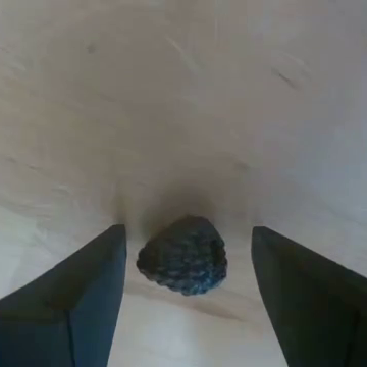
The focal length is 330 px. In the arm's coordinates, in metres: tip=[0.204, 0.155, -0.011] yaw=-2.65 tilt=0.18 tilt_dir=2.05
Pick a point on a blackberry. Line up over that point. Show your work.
Blackberry: at (183, 254)
Spot straight below the gripper: (197, 239)
Offset right in the picture: about -0.005 m
Offset up in the picture: about 0.001 m
Picture right, in the arm's axes = (cos(yaw), sin(yaw)) = (cos(-2.65), sin(-2.65)) = (-0.882, -0.472)
Picture up, in the arm's axes = (-sin(yaw), cos(yaw)) = (0.472, -0.882)
Move = offset right * picture right + offset up * picture up = -0.005 * (-0.882, -0.472) + 0.001 * (0.472, -0.882) = (0.005, 0.001) m
New position = tip + move = (0.204, 0.155) + (0.005, 0.001) = (0.209, 0.156) m
Distance to move = sqrt(0.005^2 + 0.001^2) = 0.005 m
Lined up before the move (within 0.02 m)? 0.005 < 0.02, so yes
